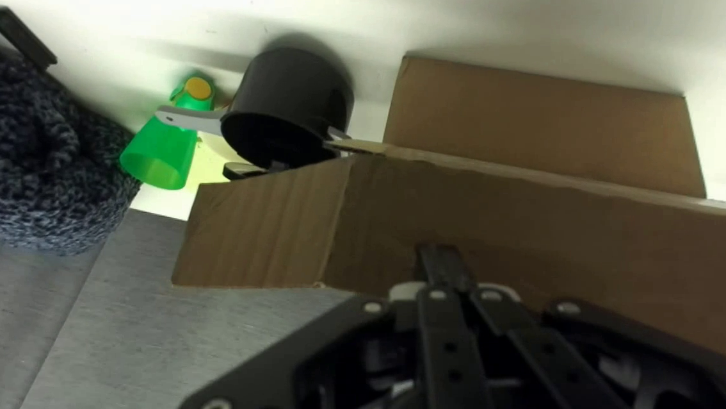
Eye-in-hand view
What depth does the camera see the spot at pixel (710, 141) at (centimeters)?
That's 44.0 cm.
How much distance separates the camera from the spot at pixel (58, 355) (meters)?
Depth: 0.993 m.
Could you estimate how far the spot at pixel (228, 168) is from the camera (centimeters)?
46.6 cm or so.
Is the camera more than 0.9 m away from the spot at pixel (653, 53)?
no
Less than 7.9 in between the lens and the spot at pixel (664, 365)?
yes
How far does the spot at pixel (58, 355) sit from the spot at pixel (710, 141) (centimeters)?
Around 118.7 cm, point to point.
